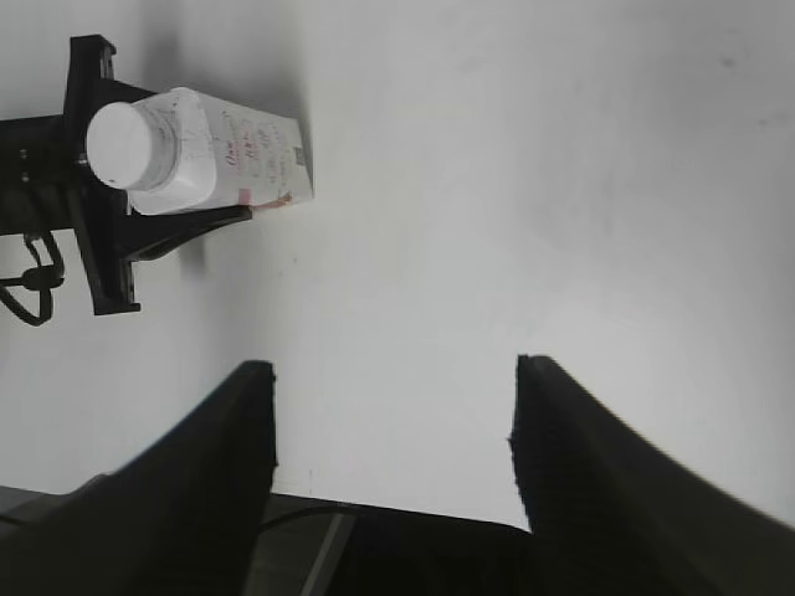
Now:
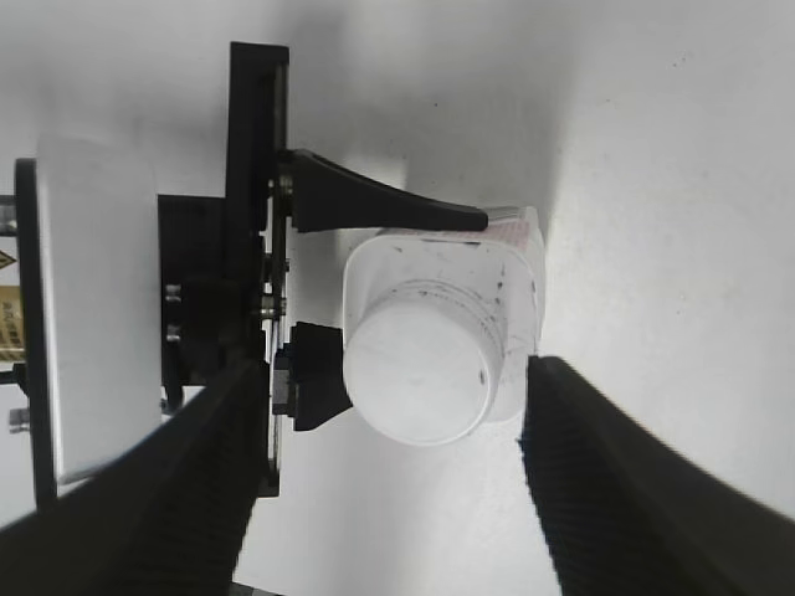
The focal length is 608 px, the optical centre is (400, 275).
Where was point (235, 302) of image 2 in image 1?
[57, 156]
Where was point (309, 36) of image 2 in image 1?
[159, 57]
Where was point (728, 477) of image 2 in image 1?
[463, 290]
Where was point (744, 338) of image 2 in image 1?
[439, 178]
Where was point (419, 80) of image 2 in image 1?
[218, 65]
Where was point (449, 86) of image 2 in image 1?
[235, 63]
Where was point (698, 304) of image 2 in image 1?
[405, 162]
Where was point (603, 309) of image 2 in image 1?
[352, 184]
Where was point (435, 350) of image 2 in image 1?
[115, 121]
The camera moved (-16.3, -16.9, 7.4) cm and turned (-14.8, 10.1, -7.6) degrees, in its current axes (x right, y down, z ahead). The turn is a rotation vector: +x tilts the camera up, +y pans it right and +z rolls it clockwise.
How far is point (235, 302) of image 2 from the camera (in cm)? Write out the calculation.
In image 1: (57, 156)
Lens distortion: small
Without the rotation = (57, 156) rotated by (14.8, -10.1, 7.6) degrees = (-116, -116)
Shift in y = -116 − 302 = -418 px
Pixels from centre = -116 − 275 = -391 px
Depth = (focal length × move down − pixels from centre × move ahead) ÷ shift = (608 × (-16.9) − (-391) × 7.4) ÷ (-418) = (-10275.2 − (-2893.4)) ÷ (-418) = -7381.8 ÷ (-418) = 17.7 cm
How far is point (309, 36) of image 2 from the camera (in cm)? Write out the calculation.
In image 1: (159, 57)
Lens distortion: small
Without the rotation = (159, 57) rotated by (14.8, -10.1, 7.6) degrees = (24, -226)
Shift in x = 24 − 309 = -285 px
Pixels from centre = 24 − 400 = -376 px
Depth = (focal length × move right − pixels from centre × move ahead) ÷ shift = (608 × (-16.3) − (-376) × 7.4) ÷ (-285) = (-9910.4 − (-2782.4)) ÷ (-285) = -7128 ÷ (-285) = 25.0 cm
